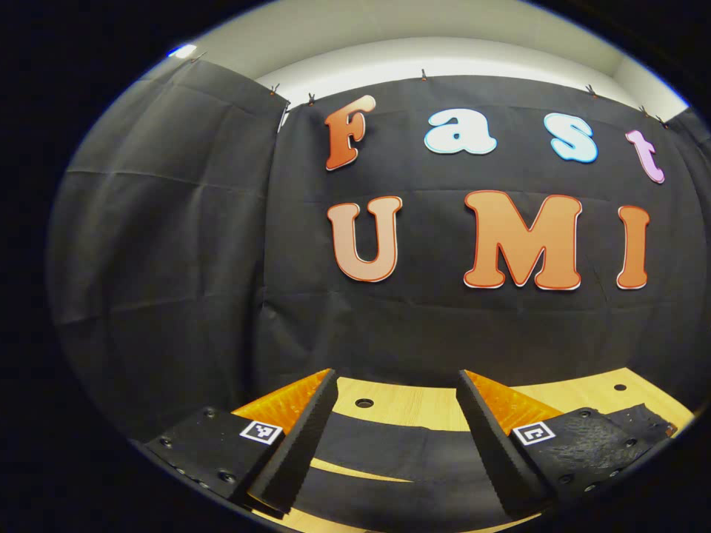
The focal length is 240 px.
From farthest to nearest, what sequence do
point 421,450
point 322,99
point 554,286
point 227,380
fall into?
1. point 322,99
2. point 227,380
3. point 554,286
4. point 421,450

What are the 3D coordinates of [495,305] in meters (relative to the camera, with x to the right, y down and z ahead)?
(0.398, 0.128, 0.584)

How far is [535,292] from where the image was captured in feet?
1.704

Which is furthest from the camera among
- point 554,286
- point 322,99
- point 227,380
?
point 322,99

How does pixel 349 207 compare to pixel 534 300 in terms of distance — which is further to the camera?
pixel 349 207

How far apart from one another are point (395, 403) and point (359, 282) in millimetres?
487

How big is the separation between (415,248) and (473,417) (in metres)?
0.646

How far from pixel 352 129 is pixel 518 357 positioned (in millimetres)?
1100

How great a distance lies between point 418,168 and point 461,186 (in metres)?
0.156

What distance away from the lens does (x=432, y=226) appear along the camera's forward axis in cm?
65.8

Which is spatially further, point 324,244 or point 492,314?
point 324,244

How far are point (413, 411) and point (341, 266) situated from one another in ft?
2.028

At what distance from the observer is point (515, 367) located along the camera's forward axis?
571 millimetres

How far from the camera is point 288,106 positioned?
0.918 m

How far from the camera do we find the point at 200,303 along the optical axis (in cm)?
64.7

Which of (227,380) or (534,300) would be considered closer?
(534,300)

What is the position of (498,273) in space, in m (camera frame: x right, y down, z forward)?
(0.388, 0.021, 0.564)

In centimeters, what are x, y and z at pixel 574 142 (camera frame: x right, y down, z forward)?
(61.1, -43.6, 37.1)

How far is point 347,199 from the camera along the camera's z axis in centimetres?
83.6

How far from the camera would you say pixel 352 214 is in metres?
0.829

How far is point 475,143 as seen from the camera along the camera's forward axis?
1.799 ft

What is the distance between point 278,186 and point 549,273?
40.05 inches

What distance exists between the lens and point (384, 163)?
72.8 cm
